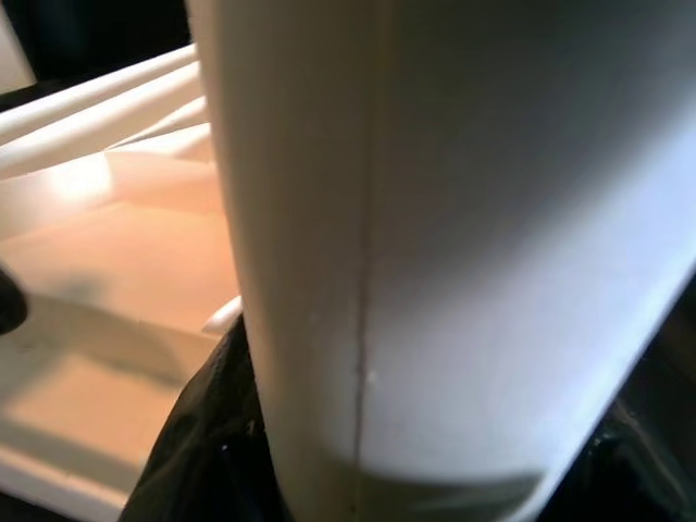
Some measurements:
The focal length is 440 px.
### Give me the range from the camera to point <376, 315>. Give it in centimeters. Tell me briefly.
Point <376, 315> appears at a camera distance of 5.3cm.

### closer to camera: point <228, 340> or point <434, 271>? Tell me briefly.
Comparing how far point <228, 340> and point <434, 271> are from the camera, the nearer is point <434, 271>.

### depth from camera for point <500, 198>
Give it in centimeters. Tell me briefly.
Looking through the camera, point <500, 198> is about 4.6cm away.

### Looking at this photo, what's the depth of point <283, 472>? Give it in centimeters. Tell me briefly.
From where the picture was taken, point <283, 472> is about 6.0cm away.

